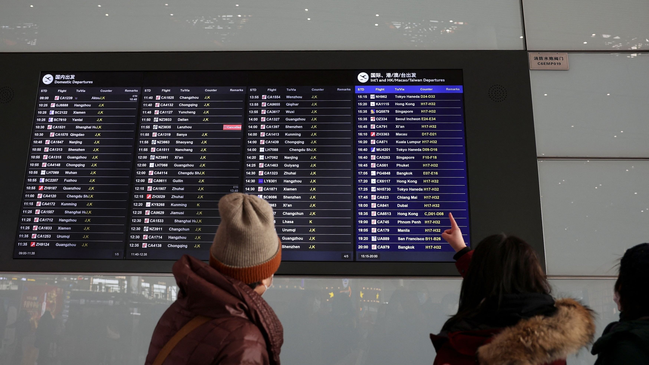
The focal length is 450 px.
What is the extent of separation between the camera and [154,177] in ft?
8.17

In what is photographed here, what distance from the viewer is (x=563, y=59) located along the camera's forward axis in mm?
2602

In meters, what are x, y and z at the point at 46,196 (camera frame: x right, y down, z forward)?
(-1.54, 0.08, 2.51)

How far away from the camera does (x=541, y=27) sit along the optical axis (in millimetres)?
2666

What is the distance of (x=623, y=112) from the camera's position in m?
2.52

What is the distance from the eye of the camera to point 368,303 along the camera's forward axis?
2340 mm

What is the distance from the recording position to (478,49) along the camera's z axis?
2643 mm

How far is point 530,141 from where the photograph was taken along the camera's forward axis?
2.47 m

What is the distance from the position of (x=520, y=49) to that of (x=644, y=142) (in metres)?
0.84

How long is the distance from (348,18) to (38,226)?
2108mm

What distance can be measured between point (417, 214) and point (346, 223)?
0.38 metres

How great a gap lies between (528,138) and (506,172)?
23 centimetres

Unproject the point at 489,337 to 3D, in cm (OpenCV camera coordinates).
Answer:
(47, 44, 128)

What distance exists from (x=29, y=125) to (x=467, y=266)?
8.18ft

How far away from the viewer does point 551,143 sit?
250 centimetres

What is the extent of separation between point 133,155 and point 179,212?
1.41ft

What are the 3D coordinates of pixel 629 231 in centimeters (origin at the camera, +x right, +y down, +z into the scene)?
(160, 26, 238)

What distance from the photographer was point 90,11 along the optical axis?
9.12ft
